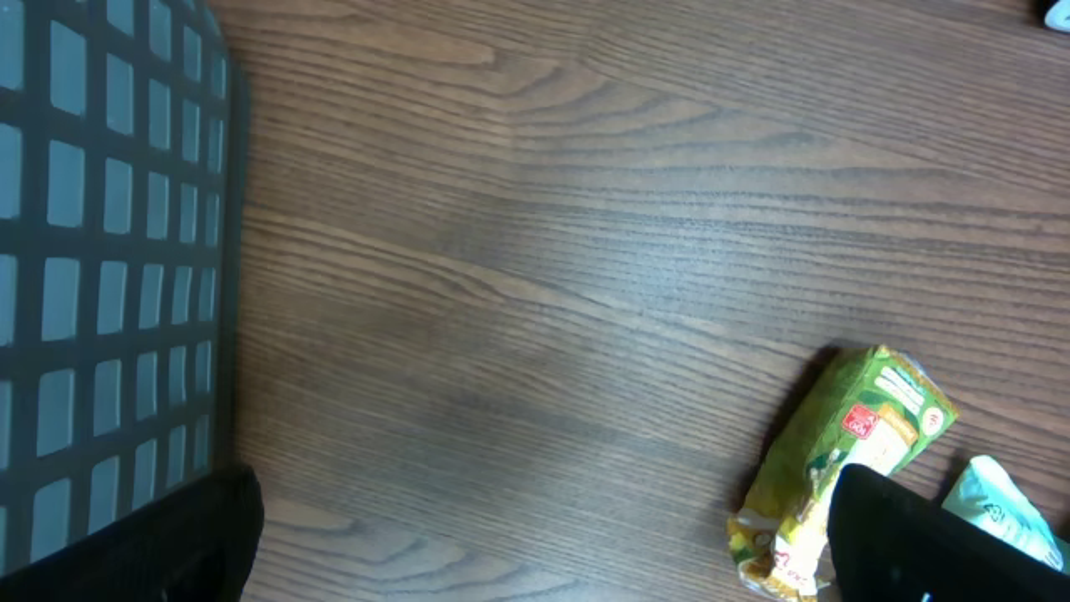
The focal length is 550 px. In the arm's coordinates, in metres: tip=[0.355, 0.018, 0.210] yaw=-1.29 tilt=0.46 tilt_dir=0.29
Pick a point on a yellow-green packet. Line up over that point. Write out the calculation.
Yellow-green packet: at (875, 412)
Going straight down, the gripper lands at: (536, 362)
Offset right in the picture ~ 0.165 m
Offset up in the picture ~ -0.017 m
Picture right, in the arm's axes = (cos(yaw), sin(yaw)) = (cos(-1.29), sin(-1.29)) = (0.277, -0.961)
Picture up, in the arm's axes = (-sin(yaw), cos(yaw)) = (0.961, 0.277)
Move = offset right * picture right + offset up * picture up = 0.165 * (0.277, -0.961) + (-0.017) * (0.961, 0.277) = (0.029, -0.163) m
Goal = tip + move = (0.355, 0.018) + (0.029, -0.163) = (0.384, -0.145) m
Length of the move = sqrt(0.029**2 + (-0.163)**2) = 0.166 m
Lined up before moving (within 0.02 m)? 0.166 >= 0.02, so no
